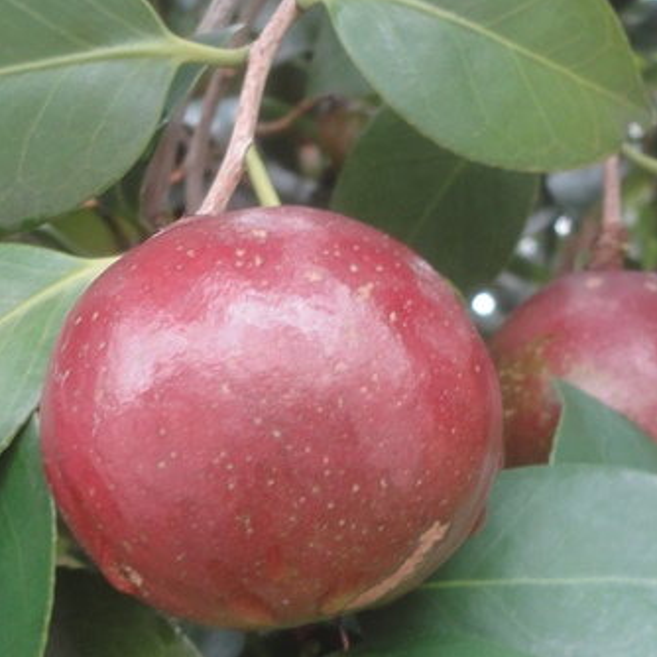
Depth of the red camellia fruit @ (270, 419) from the viewer?
=> around 230 millimeters
Tell which is farther away: the spot at pixel (406, 628) or the spot at pixel (309, 292).
=> the spot at pixel (406, 628)
The spot at pixel (56, 138) is how far from the camera?
=> around 275 millimeters
Quick one: depth of the spot at pixel (126, 620)?
=> around 265 millimeters
Please determine how far apart the spot at pixel (309, 292) and the red camellia fruit @ (270, 419) are.
=> around 18 millimeters
Can you measure the spot at pixel (126, 620) to the spot at pixel (56, 138)?
=> around 74 millimeters
